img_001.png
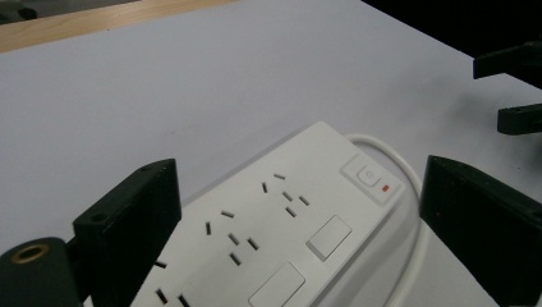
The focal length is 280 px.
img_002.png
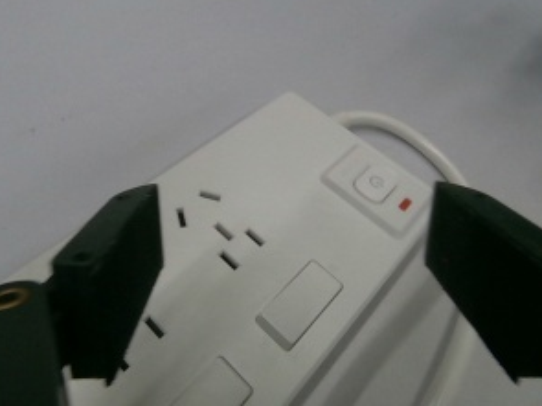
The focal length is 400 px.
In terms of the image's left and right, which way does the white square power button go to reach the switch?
left
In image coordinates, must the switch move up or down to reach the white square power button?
up
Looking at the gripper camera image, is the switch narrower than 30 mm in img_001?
yes
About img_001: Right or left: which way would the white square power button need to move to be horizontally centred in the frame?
left
